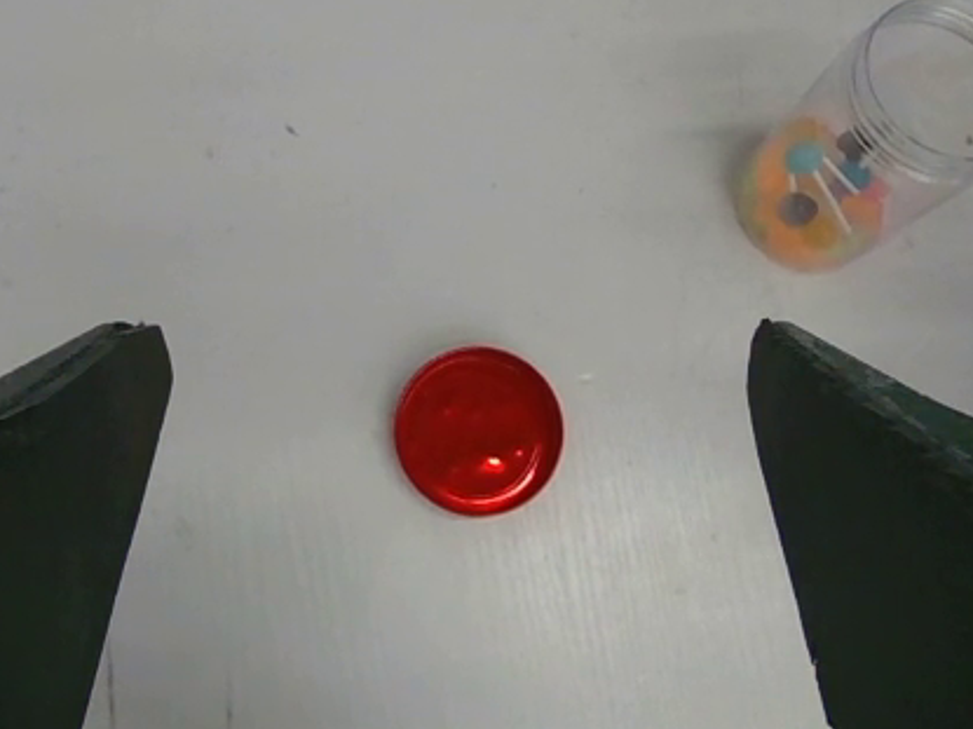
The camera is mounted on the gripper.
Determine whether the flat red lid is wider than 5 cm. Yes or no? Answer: yes
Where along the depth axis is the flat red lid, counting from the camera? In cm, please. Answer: 39.7 cm
